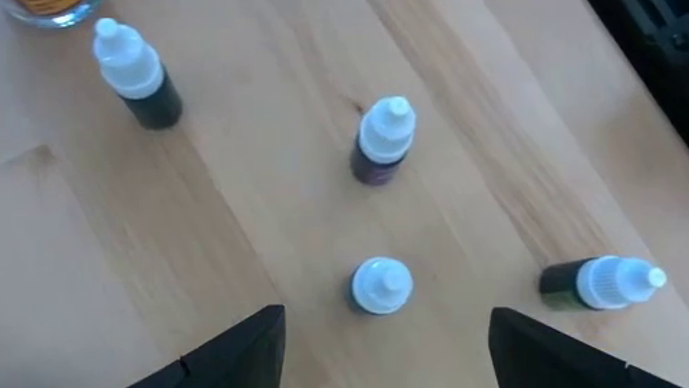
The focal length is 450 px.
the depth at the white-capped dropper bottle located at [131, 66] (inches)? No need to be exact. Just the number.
5
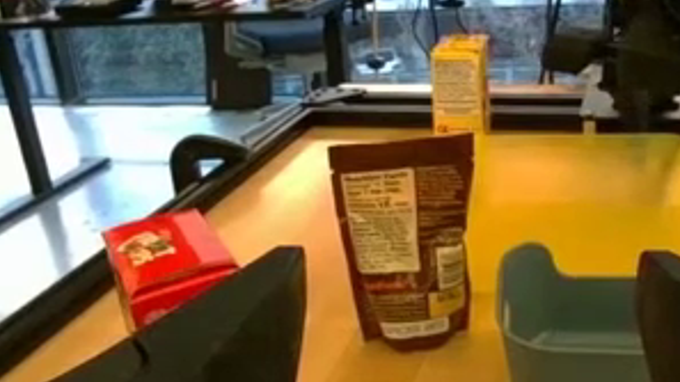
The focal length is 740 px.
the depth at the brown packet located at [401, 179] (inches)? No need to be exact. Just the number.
16
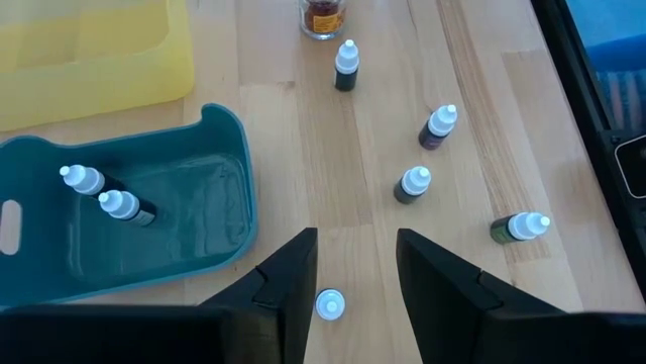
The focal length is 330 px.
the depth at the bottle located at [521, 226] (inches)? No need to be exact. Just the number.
8
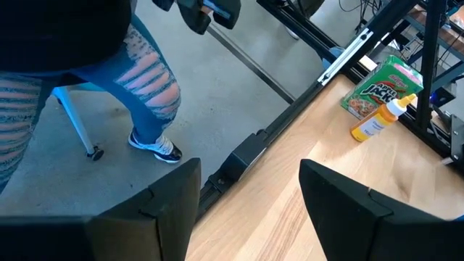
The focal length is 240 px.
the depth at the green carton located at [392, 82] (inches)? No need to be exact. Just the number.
17
